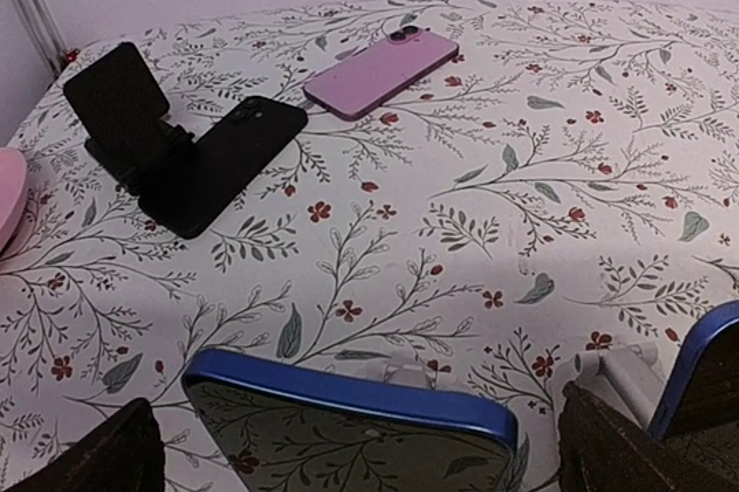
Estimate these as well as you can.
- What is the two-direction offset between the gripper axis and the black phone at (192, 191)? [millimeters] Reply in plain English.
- The sideways and vertical offset from the gripper's axis to the black phone at (192, 191) is 122 mm to the left and 59 mm down.
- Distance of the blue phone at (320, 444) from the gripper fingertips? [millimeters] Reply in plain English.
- The separation between the fingertips and the blue phone at (320, 444) measures 12 mm.
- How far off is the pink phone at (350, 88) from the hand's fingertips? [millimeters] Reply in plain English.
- The gap between the jaw tips and the pink phone at (350, 88) is about 333 mm.
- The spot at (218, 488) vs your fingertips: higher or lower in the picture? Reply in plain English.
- The spot at (218, 488) is lower in the picture.
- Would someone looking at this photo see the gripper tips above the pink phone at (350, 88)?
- No.
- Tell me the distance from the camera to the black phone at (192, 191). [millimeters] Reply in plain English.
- Measured from the camera, the black phone at (192, 191) is 339 mm away.
